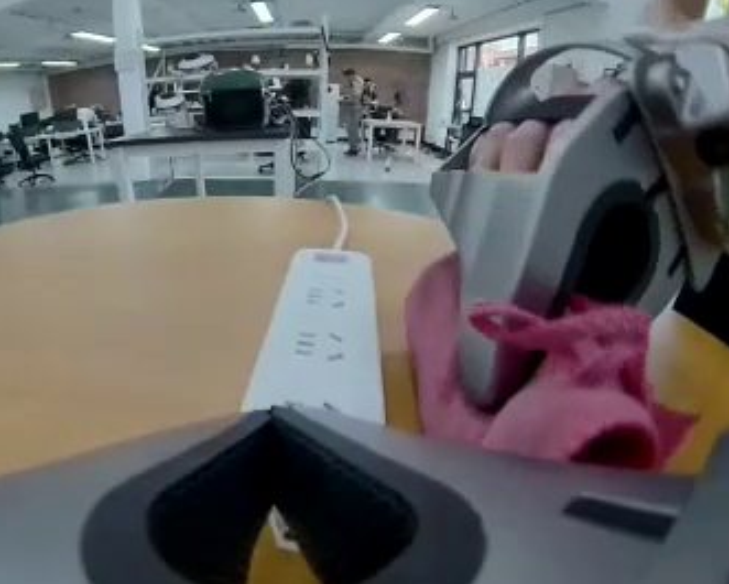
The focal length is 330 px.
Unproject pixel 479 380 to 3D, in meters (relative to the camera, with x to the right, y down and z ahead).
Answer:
(0.042, 0.032, 0.125)

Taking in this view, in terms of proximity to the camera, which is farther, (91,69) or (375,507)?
(91,69)

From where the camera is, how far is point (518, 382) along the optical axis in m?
0.121

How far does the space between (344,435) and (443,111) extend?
6.889 m

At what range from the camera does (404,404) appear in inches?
6.88

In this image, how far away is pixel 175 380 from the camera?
6.40 inches

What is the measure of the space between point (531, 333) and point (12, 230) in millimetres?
557

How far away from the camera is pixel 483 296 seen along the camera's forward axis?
115 mm

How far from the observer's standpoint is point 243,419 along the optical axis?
0.100 meters

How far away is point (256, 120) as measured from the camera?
129.3 centimetres

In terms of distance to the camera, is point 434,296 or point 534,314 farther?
point 434,296

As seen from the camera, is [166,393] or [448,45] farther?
[448,45]

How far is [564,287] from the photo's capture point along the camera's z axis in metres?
0.108

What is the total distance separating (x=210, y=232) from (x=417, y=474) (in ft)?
1.112

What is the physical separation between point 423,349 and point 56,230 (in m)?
0.445

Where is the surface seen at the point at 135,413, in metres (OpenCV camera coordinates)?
(-0.110, 0.065, 0.138)

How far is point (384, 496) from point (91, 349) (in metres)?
0.197

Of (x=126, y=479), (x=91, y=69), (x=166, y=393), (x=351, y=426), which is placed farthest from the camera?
(x=91, y=69)

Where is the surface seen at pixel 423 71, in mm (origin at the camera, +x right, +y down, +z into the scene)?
(1304, -4015, 5559)

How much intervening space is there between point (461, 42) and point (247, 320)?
23.078 feet

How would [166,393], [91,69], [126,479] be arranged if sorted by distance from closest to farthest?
1. [126,479]
2. [166,393]
3. [91,69]

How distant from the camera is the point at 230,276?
264 millimetres

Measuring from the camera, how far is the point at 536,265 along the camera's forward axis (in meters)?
0.103
